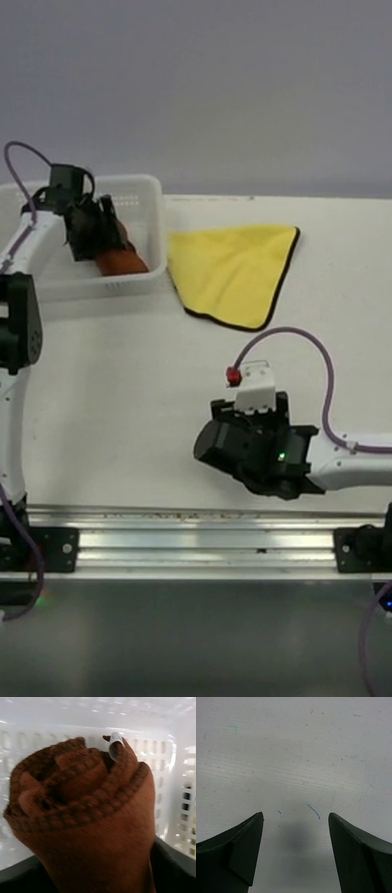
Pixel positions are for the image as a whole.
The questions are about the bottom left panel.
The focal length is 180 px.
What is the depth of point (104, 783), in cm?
8.1
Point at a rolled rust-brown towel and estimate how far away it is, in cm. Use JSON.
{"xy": [85, 823], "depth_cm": 7.3}
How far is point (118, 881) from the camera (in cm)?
9.0
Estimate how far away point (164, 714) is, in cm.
13.2
